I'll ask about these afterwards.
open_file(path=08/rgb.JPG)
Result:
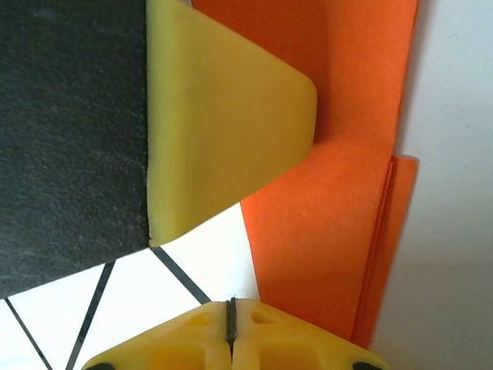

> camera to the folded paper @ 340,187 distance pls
81 millimeters
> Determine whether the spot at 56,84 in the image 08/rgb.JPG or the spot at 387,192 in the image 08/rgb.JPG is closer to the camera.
the spot at 56,84 in the image 08/rgb.JPG
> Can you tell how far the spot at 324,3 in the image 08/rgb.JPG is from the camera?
77 millimeters
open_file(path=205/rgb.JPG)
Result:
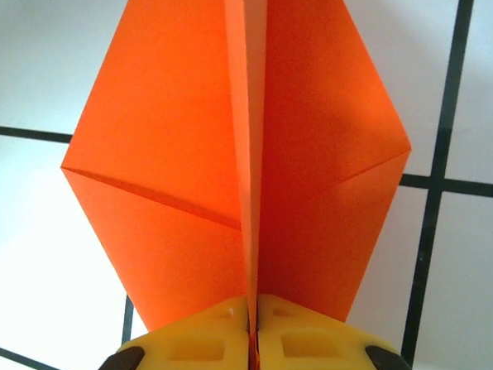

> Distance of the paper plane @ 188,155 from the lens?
85 millimeters
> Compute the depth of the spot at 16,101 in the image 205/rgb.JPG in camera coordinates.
144 millimeters
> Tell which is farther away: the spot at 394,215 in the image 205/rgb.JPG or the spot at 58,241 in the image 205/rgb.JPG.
the spot at 58,241 in the image 205/rgb.JPG
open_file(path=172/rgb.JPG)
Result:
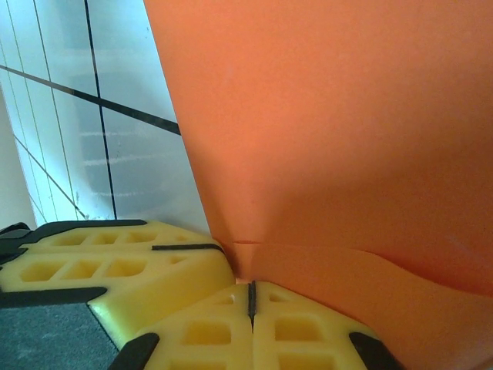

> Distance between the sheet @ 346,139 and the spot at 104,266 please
74 millimeters
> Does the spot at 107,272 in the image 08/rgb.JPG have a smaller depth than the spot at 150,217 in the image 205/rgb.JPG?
no
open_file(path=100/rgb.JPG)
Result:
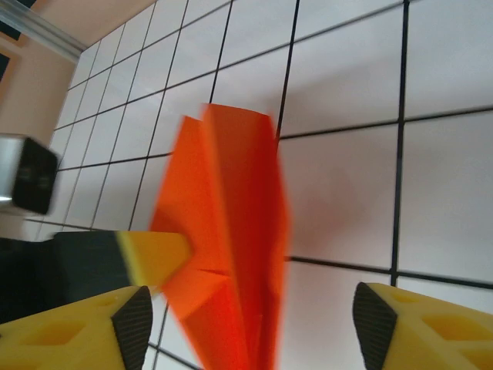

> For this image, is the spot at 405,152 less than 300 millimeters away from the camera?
yes
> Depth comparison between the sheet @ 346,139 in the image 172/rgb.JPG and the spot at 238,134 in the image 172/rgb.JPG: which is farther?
the spot at 238,134 in the image 172/rgb.JPG
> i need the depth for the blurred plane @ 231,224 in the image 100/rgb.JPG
146 millimeters
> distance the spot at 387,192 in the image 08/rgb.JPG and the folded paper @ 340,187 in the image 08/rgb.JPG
9 millimeters
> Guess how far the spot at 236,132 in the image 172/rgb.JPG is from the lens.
84 millimeters
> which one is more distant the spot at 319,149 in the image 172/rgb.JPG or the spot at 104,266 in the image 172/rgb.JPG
the spot at 104,266 in the image 172/rgb.JPG
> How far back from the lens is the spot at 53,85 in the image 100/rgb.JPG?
708 millimeters
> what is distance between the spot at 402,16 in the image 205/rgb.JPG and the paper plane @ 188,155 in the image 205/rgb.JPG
78 millimeters
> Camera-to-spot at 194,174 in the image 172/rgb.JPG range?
106 millimeters
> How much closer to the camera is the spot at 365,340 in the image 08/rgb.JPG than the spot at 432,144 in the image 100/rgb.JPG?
106 millimeters
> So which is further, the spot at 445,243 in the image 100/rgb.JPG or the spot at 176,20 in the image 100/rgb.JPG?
the spot at 176,20 in the image 100/rgb.JPG
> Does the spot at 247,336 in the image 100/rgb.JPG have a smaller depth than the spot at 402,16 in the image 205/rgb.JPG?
no
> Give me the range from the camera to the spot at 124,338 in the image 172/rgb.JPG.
74 millimeters
